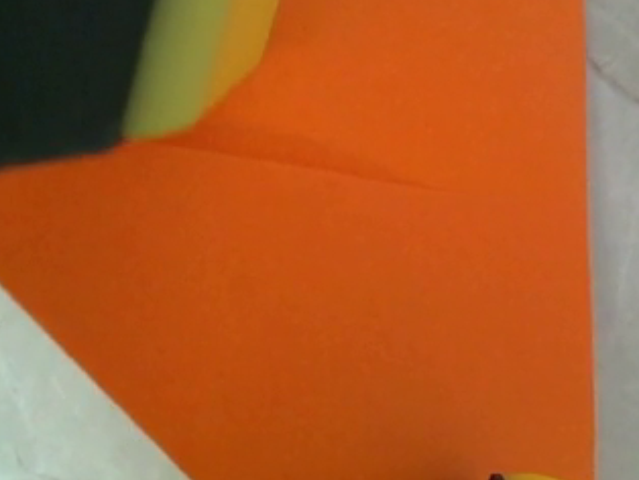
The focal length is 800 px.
Operator: Depth to the spot at pixel 601,133, please.
Robot: about 0.121 metres
Operator: Give me the range from the camera to the spot at pixel 560,468.
Robot: about 0.117 metres
Operator: From the viewpoint of this shot, is the spot at pixel 534,37 under 0.05 metres away? Yes or no?
Robot: no
Operator: Give me the depth of the spot at pixel 629,114.
Robot: about 0.121 metres
